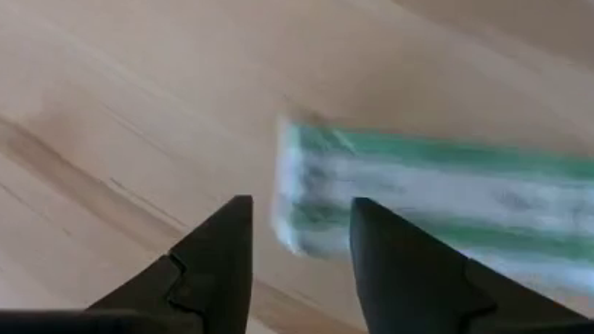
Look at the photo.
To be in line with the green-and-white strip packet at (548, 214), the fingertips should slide 59 mm right.
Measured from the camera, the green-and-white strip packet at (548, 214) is 114 mm away.
